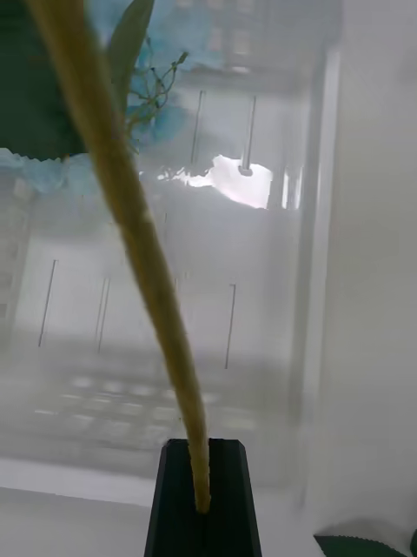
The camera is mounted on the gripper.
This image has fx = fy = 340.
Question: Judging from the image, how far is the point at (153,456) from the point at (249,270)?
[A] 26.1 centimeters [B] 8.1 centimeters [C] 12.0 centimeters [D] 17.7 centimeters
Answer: [D] 17.7 centimeters

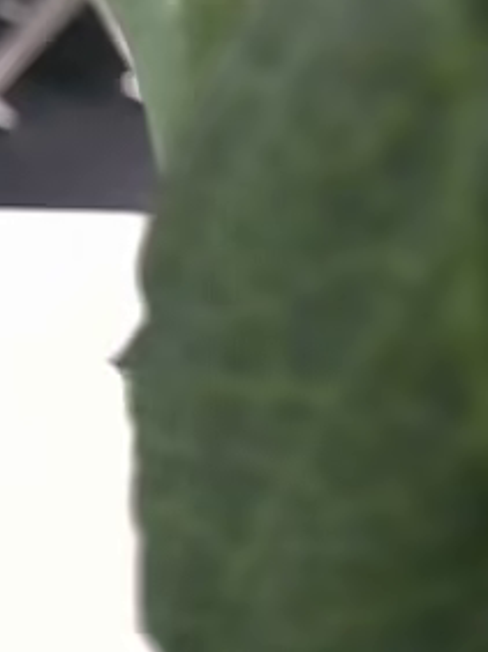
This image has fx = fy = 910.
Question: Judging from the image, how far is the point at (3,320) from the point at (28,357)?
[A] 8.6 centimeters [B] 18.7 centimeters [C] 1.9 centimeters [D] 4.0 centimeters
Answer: [D] 4.0 centimeters

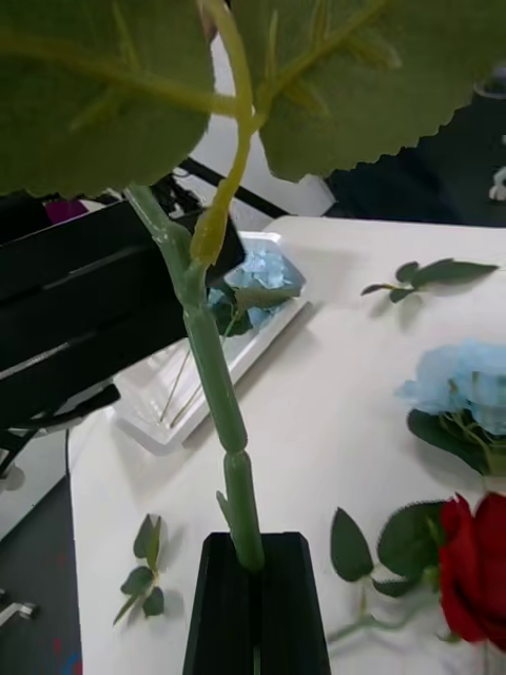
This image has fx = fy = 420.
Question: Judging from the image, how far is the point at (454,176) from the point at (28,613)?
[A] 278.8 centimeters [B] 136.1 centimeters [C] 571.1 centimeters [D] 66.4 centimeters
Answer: [A] 278.8 centimeters

